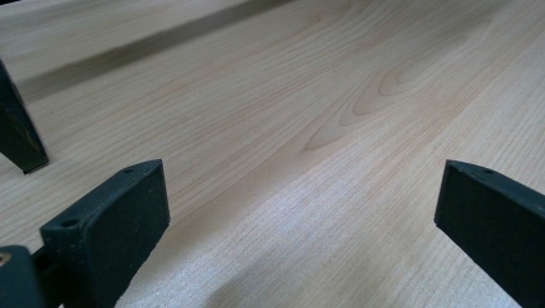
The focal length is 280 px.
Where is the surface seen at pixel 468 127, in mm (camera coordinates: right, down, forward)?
(119, -16, 168)

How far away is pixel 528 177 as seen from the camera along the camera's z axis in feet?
0.47

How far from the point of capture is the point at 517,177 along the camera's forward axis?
14.2cm

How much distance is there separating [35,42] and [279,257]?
0.33 m

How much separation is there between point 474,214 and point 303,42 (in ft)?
0.70

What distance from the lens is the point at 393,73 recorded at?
0.21 meters

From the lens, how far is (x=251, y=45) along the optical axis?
254 millimetres

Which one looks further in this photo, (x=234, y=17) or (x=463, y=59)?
(x=234, y=17)

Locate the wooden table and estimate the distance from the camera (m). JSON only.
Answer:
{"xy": [333, 109], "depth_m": 0.186}

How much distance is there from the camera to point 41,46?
0.901ft

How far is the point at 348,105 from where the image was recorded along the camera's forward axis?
0.617ft

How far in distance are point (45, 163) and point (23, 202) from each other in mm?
27

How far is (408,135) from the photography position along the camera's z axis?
0.17 m

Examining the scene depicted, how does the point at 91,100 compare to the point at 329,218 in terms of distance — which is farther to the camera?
the point at 91,100

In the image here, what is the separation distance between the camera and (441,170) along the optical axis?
0.486 feet

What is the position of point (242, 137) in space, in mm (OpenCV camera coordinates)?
(-19, -10, 172)

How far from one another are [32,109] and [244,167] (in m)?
0.17

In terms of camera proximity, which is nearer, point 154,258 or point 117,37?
point 154,258
